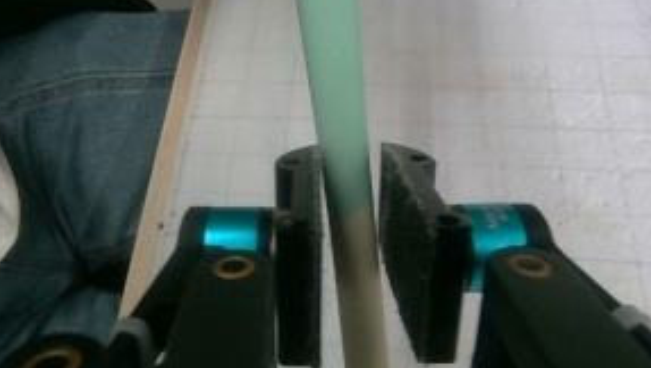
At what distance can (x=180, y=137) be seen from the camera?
0.232m

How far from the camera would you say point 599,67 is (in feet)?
0.765

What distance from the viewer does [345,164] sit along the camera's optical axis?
0.096m

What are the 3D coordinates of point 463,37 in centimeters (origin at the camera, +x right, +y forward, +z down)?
(6.8, 24.5, -7.2)

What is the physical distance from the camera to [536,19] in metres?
0.247

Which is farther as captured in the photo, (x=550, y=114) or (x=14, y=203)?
(x=14, y=203)

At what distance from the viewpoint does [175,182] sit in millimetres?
222

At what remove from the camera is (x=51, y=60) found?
327 mm

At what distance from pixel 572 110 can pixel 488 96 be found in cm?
3.6

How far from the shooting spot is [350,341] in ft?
0.364

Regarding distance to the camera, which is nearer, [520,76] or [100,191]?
[520,76]

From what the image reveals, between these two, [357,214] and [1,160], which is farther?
[1,160]

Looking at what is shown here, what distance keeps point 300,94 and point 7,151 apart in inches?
8.68

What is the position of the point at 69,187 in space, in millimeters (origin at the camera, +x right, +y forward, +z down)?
(-182, 339, 2)

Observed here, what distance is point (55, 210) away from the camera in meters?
0.343

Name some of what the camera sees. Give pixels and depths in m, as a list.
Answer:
- green handle (330, 35): 0.094 m

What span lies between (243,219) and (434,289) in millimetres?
33

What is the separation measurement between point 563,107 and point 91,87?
29.0 centimetres
